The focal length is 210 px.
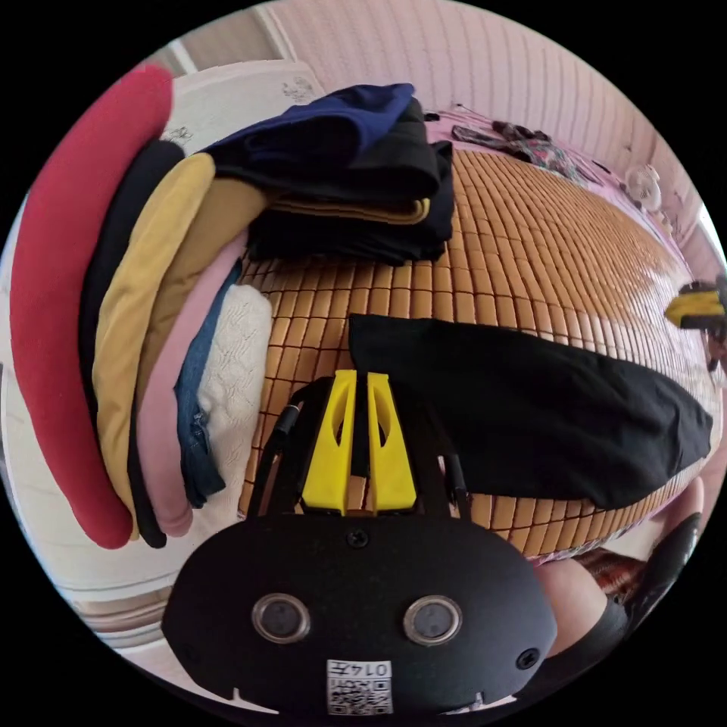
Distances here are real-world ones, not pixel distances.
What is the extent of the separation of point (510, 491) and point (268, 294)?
380 mm

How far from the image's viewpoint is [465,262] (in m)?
0.245

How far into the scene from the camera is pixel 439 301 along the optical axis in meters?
0.232

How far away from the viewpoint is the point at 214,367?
0.604ft

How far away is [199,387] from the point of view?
7.23 inches

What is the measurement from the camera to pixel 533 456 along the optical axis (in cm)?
15.6

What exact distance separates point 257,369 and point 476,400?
229 millimetres

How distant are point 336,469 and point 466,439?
0.157 m

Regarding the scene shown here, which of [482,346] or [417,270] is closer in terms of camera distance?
[482,346]

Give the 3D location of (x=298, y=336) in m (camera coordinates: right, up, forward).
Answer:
(-0.083, 0.042, 0.251)

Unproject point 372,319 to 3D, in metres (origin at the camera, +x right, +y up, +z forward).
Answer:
(0.007, 0.058, 0.236)

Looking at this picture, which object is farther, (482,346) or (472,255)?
(472,255)

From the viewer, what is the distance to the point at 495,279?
22.8cm

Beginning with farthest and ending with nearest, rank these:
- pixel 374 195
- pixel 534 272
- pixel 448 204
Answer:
pixel 534 272 > pixel 448 204 > pixel 374 195

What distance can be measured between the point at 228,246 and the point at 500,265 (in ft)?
1.053

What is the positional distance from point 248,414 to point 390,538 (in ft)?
0.683

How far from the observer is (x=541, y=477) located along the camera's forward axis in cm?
14.8

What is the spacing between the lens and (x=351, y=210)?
17.1 cm

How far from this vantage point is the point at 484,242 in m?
0.252

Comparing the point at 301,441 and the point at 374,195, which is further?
the point at 374,195

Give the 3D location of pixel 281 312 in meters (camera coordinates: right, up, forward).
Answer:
(-0.114, 0.078, 0.266)

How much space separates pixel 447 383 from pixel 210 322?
0.238 m

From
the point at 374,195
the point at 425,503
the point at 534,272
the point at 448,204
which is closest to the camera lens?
the point at 425,503
